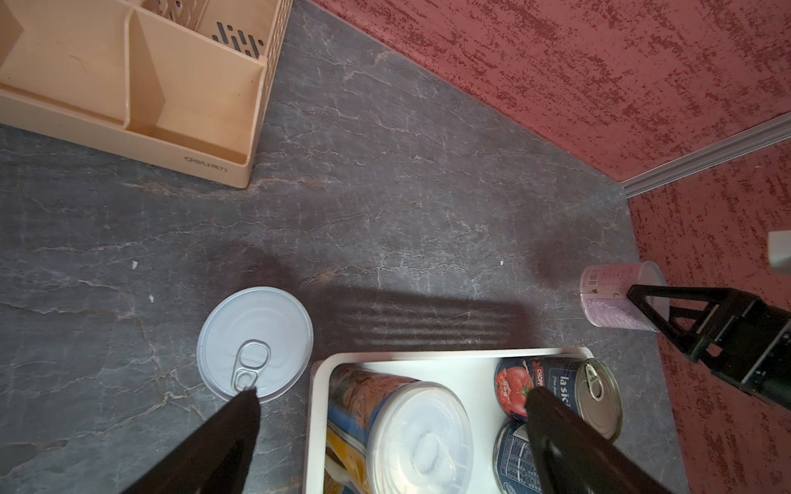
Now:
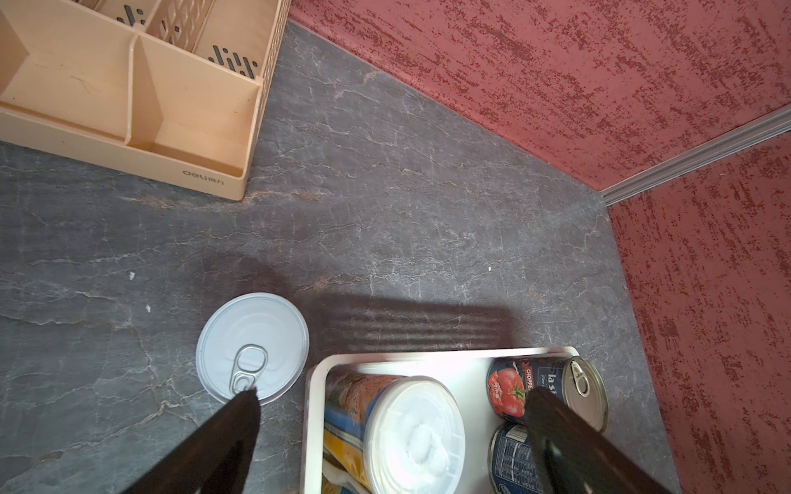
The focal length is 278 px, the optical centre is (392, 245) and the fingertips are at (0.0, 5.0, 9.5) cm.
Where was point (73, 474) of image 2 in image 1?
[78, 462]
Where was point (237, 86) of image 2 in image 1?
[240, 66]
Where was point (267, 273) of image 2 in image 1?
[272, 264]
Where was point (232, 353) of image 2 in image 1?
[235, 349]
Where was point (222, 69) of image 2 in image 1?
[224, 48]
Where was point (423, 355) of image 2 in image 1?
[430, 354]
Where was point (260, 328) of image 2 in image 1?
[263, 323]
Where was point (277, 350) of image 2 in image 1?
[280, 346]
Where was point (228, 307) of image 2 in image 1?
[230, 300]
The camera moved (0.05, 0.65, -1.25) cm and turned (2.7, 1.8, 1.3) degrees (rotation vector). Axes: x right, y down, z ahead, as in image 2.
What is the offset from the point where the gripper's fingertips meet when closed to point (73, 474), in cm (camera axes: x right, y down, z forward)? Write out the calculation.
Same point in image 1: (78, 462)
Lens distortion: small
With the camera's turn undone = (78, 462) rotated by (-2.7, -1.8, -1.3) degrees = (49, 501)
Disparity in y = 501 - 474 = 27 px
Pixels from centre = 501 - 245 = 256 px
Depth = (focal length · move down - pixels from centre · move ahead) / disparity = (278 · 0.65 - 256 · (-1.25)) / 27 = (180.7 - (-320)) / 27 = 500.7 / 27 = 18.5 cm
Right of the camera ≈ -21.4 cm
Down from the camera ≈ 14.3 cm
From the fingertips = (right, down, depth) - fingertips = (-21.4, 14.3, 18.5) - (0.0, 5.0, 9.5) = (-21.4, 9.3, 9.0) cm
If I closed now, would that point be between the fingertips? no
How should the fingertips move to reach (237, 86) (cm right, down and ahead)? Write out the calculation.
Same point in image 1: (240, 66)
Lens distortion: small
With the camera's turn undone = (240, 66) rotated by (-2.7, -1.8, -1.3) degrees = (229, 85)
Disparity in x = 229 - 237 = -8 px, too small to triangulate
Depth by eye ≈ 23.2 cm
Right of the camera ≈ -13.0 cm
Down from the camera ≈ -12.4 cm
From the fingertips = (right, down, depth) - fingertips = (-13.0, -12.4, 23.2) - (0.0, 5.0, 9.5) = (-13.0, -17.4, 13.7) cm
If I closed now, would that point be between the fingertips? no
